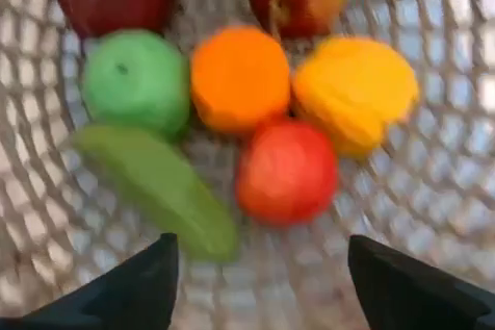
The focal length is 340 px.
> In the picture, would the green apple near (136, 81) be moved right or left to get to the red apple near (286, 172)?
right
> Without touching the camera, which way should the yellow pepper be moved sideways so that it's centred horizontally in the frame?
left
> If the gripper travels 10 in the way it's pointing, do its fingertips pass the point level with the green apple near (136, 81)?
yes
> Down or up in the picture: which way must the red apple near (286, 172) go to end up at the yellow pepper?
up
> With the red apple near (286, 172) as the fixed target, is the green apple near (136, 81) moved down or up in the image?
down
